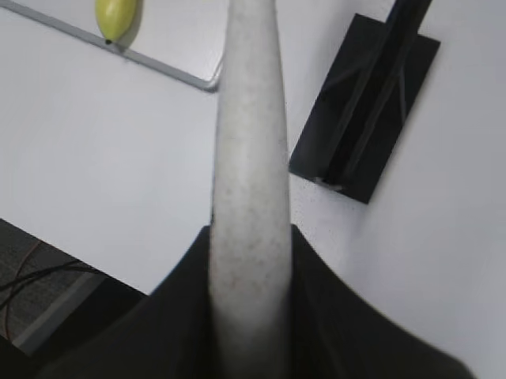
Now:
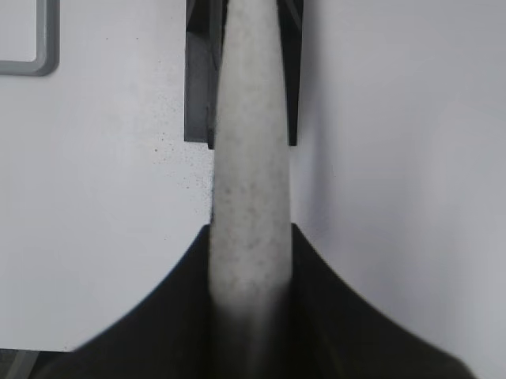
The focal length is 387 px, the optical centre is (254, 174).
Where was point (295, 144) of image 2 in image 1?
[368, 202]
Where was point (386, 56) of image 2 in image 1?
[464, 162]
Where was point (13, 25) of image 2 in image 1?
[203, 53]
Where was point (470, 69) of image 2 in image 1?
out of view
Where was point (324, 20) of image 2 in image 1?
[423, 120]
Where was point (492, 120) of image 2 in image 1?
out of view
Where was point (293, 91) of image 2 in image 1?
[380, 163]
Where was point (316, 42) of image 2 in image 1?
[412, 133]
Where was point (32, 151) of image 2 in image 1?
[179, 139]
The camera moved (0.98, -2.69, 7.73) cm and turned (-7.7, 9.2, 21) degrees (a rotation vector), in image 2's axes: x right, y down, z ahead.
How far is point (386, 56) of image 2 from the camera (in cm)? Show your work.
Same point in image 1: (464, 162)
Lens distortion: small
Corrected for the turn = (464, 162) rotated by (7.7, -9.2, -21) degrees = (368, 52)
Disparity in x = 368 - 386 = -18 px
Pixels from centre = 368 - 254 = 114 px
Depth = (focal length · move right - pixels from centre · move ahead) / disparity = (387 · 0.98 - 114 · 7.73) / (-18) = (379.26 - 881.22) / (-18) = -501.96 / (-18) = 27.9 cm
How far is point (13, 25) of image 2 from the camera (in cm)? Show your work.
Same point in image 1: (203, 53)
Lens distortion: small
Corrected for the turn = (203, 53) rotated by (7.7, -9.2, -21) degrees = (80, 29)
Disparity in x = 80 - 13 = 67 px
Pixels from centre = 80 - 254 = -174 px
Depth = (focal length · move right - pixels from centre · move ahead) / disparity = (387 · 0.98 - (-174) · 7.73) / 67 = (379.26 - (-1345.02)) / 67 = 1724.28 / 67 = 25.7 cm
